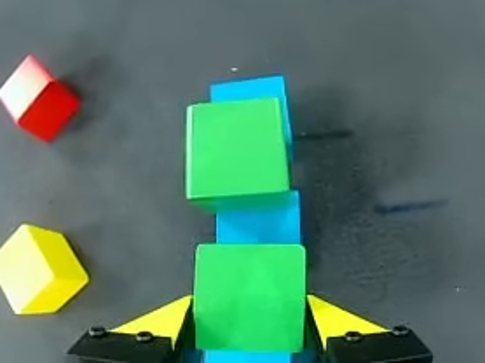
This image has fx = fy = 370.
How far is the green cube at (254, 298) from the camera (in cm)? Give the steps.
Real size ≈ 2.8 cm
Opposite edges: (192, 297), (306, 299)
Apparent size = √((306 - 192)² + (299 - 297)²) = 114 px
Depth = focal length × real size / apparent size = 370 × 2.8 / 114 = 9.1 cm
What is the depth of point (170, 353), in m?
0.073
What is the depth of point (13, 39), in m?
0.208
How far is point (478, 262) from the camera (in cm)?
14.3
